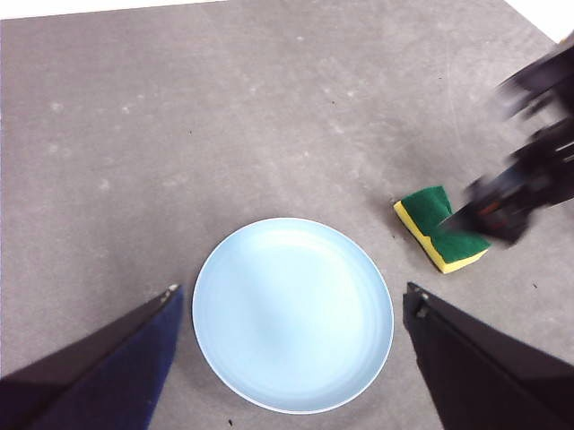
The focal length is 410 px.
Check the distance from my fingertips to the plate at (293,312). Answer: about 298 mm
